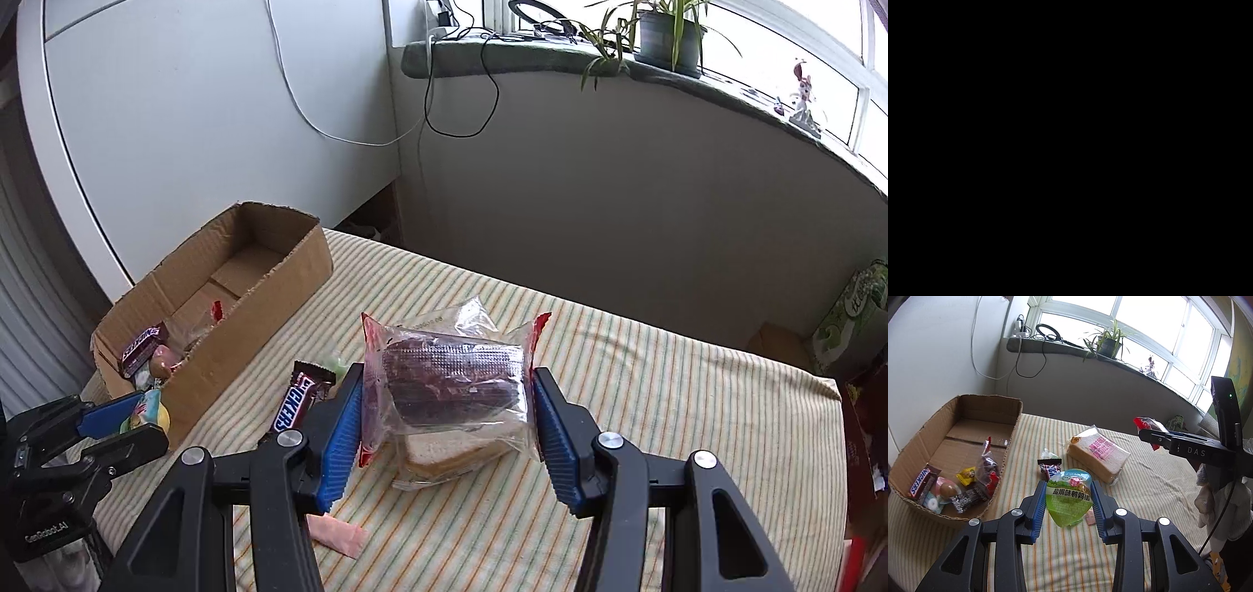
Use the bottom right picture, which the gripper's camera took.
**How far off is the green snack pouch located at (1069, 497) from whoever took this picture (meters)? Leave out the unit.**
0.100

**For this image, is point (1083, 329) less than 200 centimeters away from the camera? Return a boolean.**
True

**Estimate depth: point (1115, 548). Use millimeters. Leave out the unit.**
160

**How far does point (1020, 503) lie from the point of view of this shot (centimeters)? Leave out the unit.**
18.2

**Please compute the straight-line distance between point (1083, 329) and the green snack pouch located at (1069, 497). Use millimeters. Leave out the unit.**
1488

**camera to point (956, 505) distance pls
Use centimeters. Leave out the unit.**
12.7

